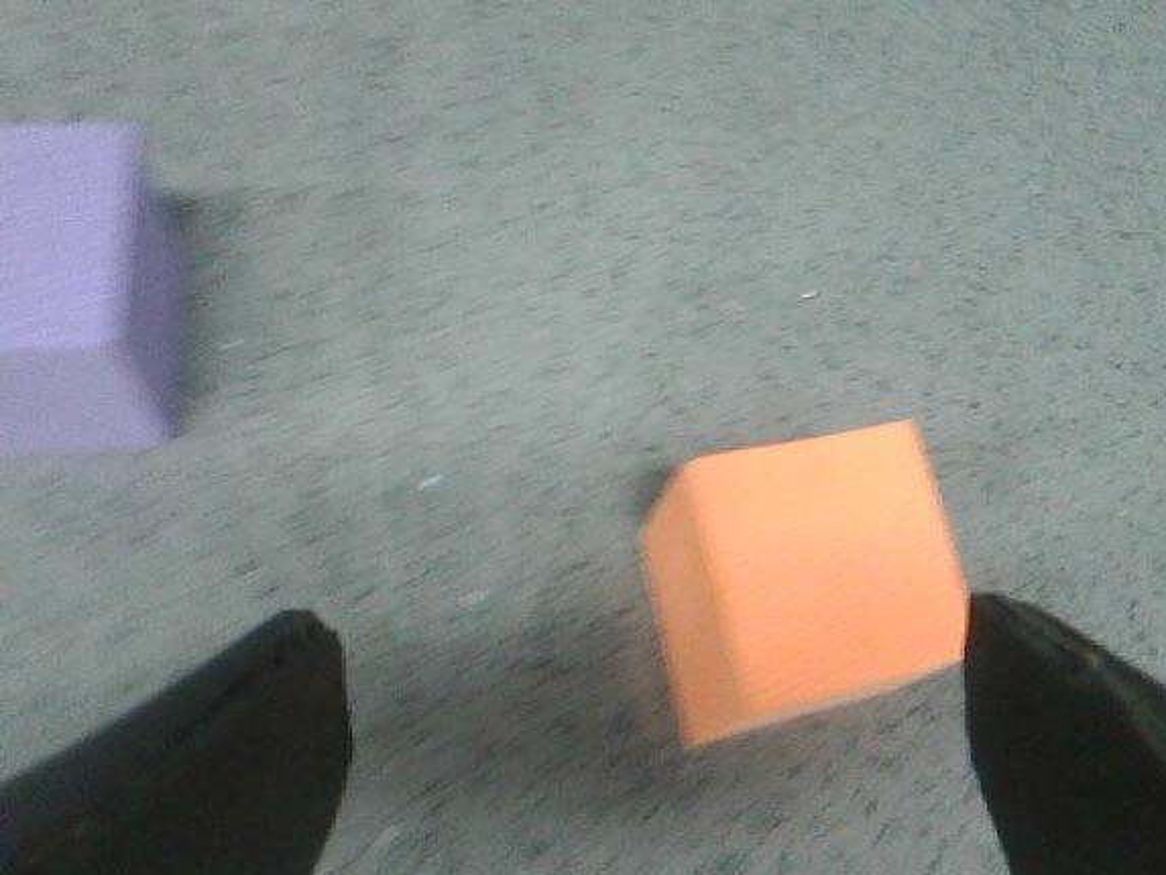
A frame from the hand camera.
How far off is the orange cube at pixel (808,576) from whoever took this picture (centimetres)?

The orange cube at pixel (808,576) sits about 22.6 centimetres away.

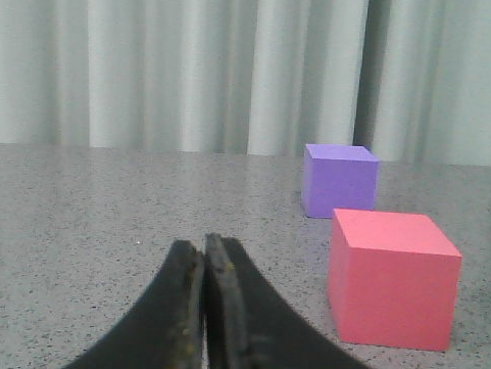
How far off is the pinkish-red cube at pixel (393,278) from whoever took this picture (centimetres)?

The pinkish-red cube at pixel (393,278) sits about 28.0 centimetres away.

